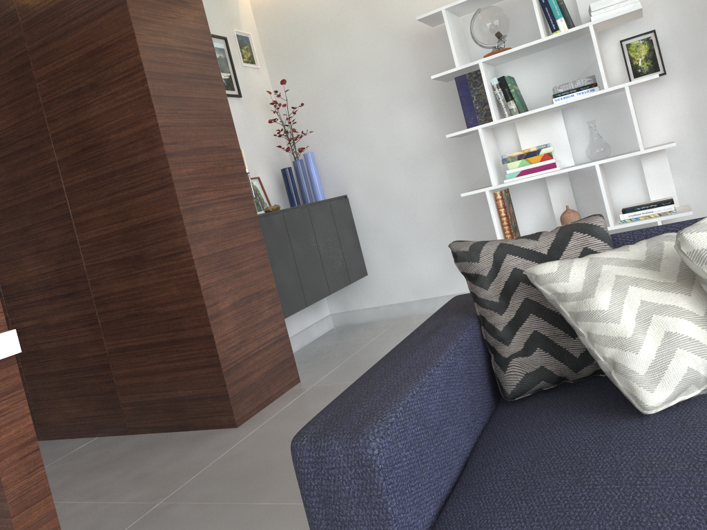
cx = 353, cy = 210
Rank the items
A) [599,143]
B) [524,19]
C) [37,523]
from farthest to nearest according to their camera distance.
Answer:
[524,19] > [599,143] > [37,523]

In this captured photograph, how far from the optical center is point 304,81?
4.32 m

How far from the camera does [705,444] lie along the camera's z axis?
1009 mm

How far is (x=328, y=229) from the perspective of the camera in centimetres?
391

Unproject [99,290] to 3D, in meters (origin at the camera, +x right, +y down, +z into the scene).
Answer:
(-1.26, 0.39, 3.02)

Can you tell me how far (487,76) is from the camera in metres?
3.49

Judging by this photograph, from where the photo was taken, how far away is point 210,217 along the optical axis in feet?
9.48

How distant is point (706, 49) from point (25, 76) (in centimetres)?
353

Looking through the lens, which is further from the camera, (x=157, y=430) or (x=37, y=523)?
(x=157, y=430)

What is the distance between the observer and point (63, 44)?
9.57 feet

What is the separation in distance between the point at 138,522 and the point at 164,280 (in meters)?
1.08

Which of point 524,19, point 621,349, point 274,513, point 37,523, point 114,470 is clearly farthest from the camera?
point 524,19

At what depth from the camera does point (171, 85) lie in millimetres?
2853

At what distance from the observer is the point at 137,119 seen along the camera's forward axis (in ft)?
9.10

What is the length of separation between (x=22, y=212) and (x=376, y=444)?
289cm

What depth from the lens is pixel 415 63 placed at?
395 centimetres

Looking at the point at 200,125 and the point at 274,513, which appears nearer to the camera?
the point at 274,513

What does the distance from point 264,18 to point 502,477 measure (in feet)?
12.8

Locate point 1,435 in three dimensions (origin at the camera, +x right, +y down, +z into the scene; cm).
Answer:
(-85, 54, 147)

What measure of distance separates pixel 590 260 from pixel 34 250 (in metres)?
2.87

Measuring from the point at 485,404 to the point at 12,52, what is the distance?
2908 millimetres

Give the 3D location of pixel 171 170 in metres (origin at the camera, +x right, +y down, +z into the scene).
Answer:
(-0.81, -0.18, 2.73)
